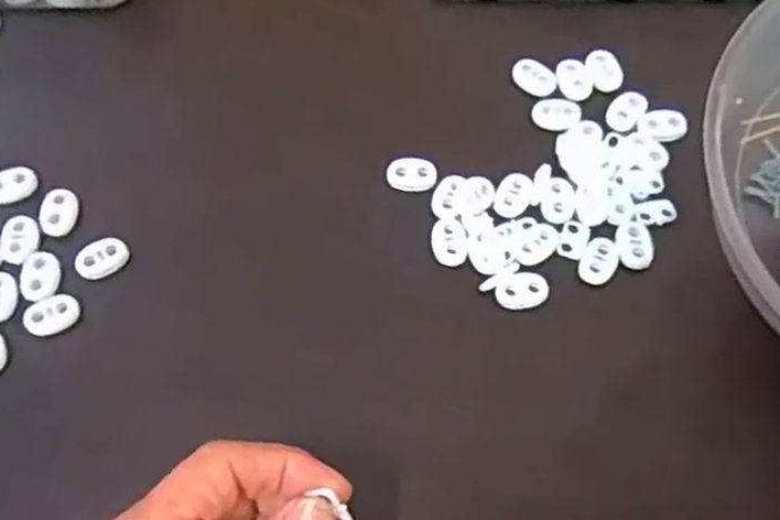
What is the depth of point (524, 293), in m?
0.331
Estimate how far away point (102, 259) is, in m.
0.332
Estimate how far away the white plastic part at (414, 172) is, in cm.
35.2
